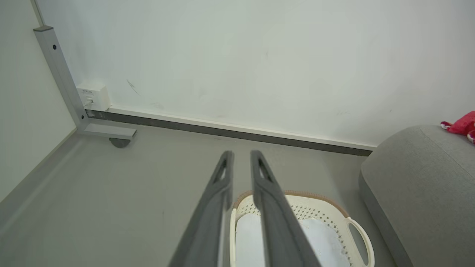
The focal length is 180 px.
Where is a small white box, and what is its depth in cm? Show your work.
Pixel: (93, 91)
Edge pixels: (90, 83), (98, 110)
Size in pixels = √((98 - 90)² + (110 - 83)²) = 28 px
Actual size ≈ 10.1 cm
Distance from the camera = focal length × actual size / size in pixels = 180 × 10.1 / 28 = 64.9 cm
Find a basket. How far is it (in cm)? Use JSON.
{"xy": [310, 205], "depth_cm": 49.3}
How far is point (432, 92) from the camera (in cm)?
67.4
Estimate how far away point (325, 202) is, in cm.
47.6
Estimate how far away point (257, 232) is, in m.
0.47
